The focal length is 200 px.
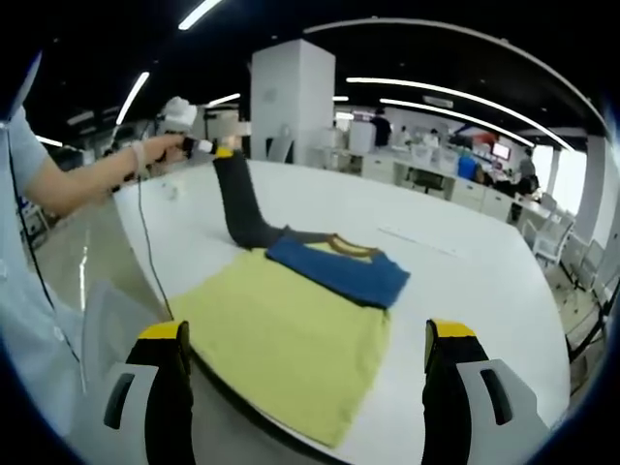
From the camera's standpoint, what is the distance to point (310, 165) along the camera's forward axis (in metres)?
3.148

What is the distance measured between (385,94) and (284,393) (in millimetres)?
7034

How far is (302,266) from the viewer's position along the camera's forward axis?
44.4cm

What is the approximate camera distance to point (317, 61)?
2429 mm

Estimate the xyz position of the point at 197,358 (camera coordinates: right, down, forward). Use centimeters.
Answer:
(-17.1, 19.8, 24.5)

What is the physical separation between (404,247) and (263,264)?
0.381 m

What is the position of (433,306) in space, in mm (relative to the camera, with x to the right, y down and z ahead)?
(255, 147, 336)

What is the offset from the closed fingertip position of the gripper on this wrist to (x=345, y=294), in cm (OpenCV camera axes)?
(6.2, 6.1, 24.3)

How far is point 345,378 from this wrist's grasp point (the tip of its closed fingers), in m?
0.180

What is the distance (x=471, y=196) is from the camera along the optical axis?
1.727 m

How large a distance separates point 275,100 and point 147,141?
3.016m

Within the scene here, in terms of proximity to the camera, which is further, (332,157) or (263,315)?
(332,157)

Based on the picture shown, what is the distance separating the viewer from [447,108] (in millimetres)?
4352

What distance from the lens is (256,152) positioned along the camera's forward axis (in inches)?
128.19

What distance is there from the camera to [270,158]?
5.754 feet

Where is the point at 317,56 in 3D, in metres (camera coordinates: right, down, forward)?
(0.177, -2.825, 2.381)

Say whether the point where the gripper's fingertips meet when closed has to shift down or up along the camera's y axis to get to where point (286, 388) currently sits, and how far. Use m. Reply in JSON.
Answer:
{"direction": "down", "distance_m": 0.150}

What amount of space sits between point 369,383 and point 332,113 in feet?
12.399

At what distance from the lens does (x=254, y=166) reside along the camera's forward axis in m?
1.442

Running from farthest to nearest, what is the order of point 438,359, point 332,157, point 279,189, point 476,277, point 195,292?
point 332,157, point 279,189, point 476,277, point 195,292, point 438,359

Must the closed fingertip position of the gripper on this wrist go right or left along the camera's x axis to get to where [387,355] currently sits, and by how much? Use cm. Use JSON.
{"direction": "right", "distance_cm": 11.4}

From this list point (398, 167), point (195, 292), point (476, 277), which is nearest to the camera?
point (195, 292)

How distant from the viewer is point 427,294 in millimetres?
369

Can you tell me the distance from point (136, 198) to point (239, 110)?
3014mm

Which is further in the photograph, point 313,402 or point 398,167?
point 398,167

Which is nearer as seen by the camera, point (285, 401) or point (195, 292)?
point (285, 401)

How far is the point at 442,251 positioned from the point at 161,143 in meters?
0.761
